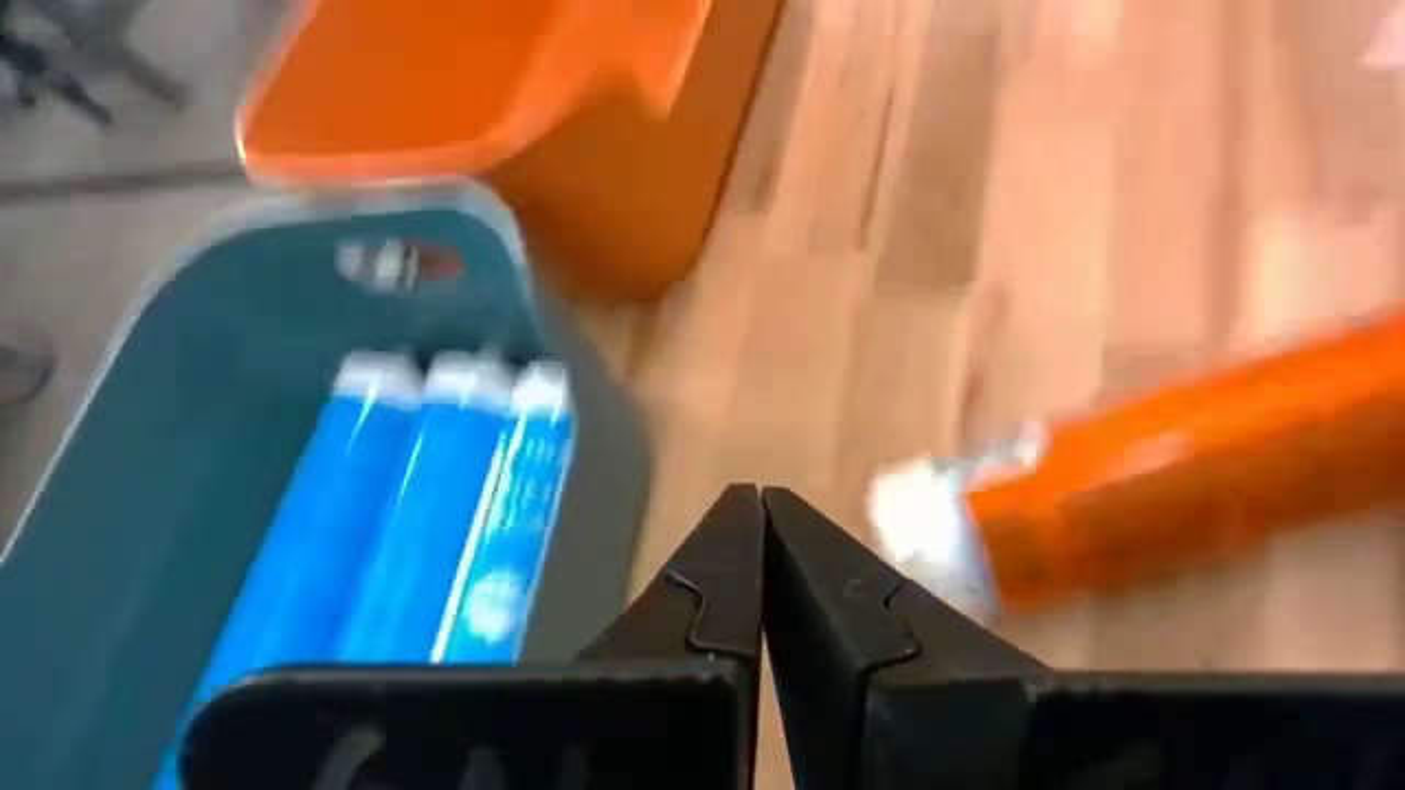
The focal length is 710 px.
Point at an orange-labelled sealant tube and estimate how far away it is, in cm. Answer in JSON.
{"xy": [1129, 492], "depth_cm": 18.8}
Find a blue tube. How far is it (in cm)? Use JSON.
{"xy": [466, 418], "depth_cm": 29.6}
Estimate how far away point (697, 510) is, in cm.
29.1
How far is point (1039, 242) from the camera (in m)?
0.279
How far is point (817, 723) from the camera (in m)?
0.073
